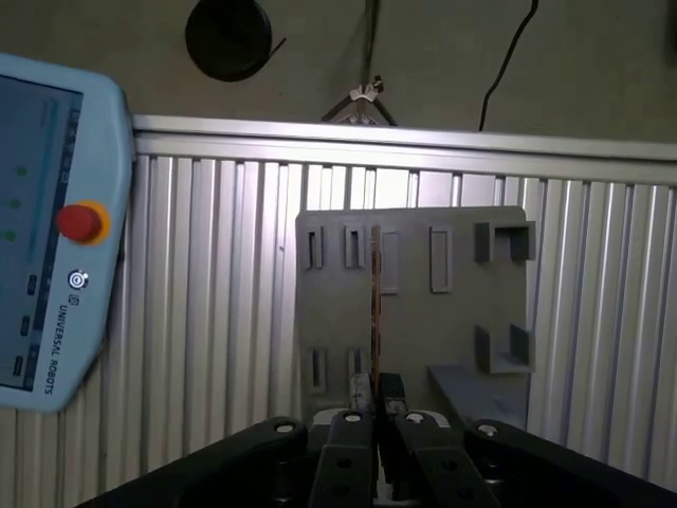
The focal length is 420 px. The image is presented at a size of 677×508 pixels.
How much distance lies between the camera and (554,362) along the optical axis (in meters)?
0.386

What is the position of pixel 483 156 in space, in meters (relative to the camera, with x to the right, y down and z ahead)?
(0.131, -0.092, 0.376)

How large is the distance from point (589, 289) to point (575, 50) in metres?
1.103

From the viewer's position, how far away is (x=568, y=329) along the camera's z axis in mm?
385

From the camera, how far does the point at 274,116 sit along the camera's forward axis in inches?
46.45

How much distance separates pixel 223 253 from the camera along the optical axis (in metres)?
0.379

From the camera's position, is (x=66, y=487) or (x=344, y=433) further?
(x=66, y=487)

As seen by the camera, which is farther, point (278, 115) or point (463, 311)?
point (278, 115)

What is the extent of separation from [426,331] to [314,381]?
109 millimetres

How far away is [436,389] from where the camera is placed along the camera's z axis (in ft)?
1.247

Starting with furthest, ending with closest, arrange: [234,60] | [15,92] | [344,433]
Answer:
[234,60] > [15,92] > [344,433]

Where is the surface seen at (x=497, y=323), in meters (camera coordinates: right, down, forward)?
(0.143, 0.059, 0.377)

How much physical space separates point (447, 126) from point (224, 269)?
977mm

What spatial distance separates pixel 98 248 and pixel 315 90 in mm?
957

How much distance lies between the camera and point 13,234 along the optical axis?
1.145 feet

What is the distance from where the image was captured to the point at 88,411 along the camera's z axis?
1.268ft

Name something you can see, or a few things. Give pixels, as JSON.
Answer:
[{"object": "ram", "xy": [372, 306]}]

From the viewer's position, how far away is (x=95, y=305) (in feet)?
1.145
